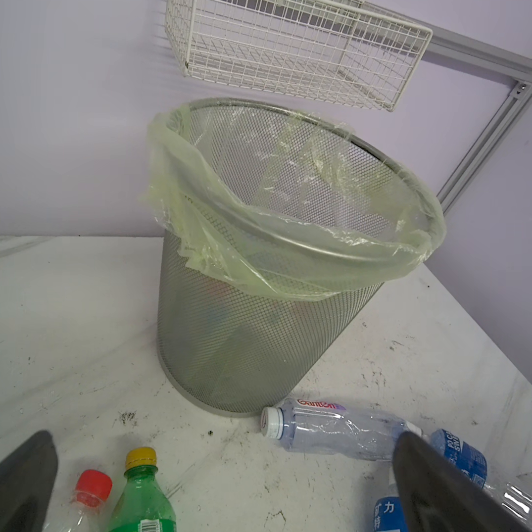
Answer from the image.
Question: Does the gripper lie to the left of the green bottle at column 141, row 514? Yes or no?
Answer: no

Question: Does the hand show up to the right of the red-capped bottle at column 91, row 488 in the frame? Yes or no?
Answer: yes

